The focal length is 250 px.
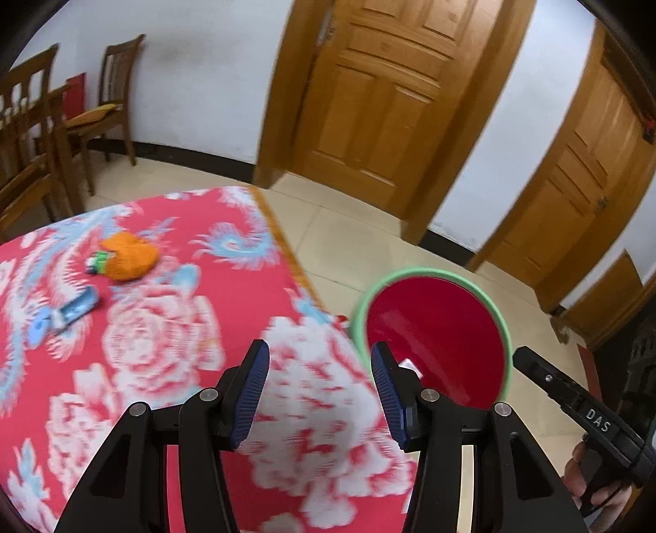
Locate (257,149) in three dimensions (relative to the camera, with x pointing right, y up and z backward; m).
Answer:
(-0.350, 0.703, -1.192)

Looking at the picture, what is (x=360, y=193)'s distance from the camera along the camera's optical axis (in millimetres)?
1475

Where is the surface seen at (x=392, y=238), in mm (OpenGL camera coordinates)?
(381, 235, -1346)

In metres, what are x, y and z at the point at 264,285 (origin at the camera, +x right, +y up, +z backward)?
(-0.058, -0.005, -0.245)

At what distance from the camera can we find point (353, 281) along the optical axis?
1071 mm

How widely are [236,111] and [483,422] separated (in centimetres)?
144.2

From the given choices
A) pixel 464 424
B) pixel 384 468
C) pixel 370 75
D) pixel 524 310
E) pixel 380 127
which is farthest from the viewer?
pixel 524 310

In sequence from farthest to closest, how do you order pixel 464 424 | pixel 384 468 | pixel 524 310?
pixel 524 310 → pixel 384 468 → pixel 464 424

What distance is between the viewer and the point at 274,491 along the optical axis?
13.1 cm

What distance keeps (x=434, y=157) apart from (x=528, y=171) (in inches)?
20.87

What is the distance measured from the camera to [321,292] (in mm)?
988

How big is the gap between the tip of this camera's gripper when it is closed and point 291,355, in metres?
0.085

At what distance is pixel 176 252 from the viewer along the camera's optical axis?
24.1 cm

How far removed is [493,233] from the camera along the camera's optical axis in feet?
3.851

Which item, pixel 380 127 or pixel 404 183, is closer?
pixel 380 127

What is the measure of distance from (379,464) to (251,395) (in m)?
0.144

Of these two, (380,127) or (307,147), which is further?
(307,147)

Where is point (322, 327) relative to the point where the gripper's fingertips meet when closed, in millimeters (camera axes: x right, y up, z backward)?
(0, -8, -99)

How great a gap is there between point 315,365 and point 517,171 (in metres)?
1.331

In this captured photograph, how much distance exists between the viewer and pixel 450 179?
104.3cm

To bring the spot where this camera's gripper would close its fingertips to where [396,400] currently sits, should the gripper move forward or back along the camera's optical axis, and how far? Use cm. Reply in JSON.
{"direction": "back", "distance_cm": 5.2}

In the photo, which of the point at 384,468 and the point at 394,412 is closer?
the point at 394,412

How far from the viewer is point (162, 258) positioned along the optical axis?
0.230 m

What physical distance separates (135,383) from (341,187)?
1.513 meters

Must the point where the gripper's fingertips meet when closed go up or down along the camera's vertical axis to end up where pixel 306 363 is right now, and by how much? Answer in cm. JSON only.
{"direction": "down", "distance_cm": 3.5}

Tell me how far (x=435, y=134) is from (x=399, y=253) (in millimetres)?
693

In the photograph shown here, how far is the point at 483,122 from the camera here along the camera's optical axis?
0.789 m
